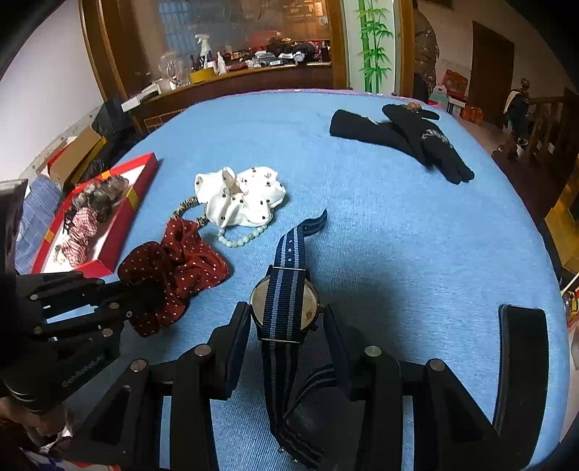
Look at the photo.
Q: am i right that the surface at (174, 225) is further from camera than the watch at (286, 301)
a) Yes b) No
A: a)
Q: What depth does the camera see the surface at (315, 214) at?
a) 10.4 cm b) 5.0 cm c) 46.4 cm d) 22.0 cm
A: d)
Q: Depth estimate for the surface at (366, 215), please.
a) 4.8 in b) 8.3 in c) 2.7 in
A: b)
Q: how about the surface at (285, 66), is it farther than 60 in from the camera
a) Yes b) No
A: b)
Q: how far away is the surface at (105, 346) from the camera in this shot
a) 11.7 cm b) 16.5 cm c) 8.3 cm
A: c)
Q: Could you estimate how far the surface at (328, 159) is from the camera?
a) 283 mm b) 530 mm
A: a)
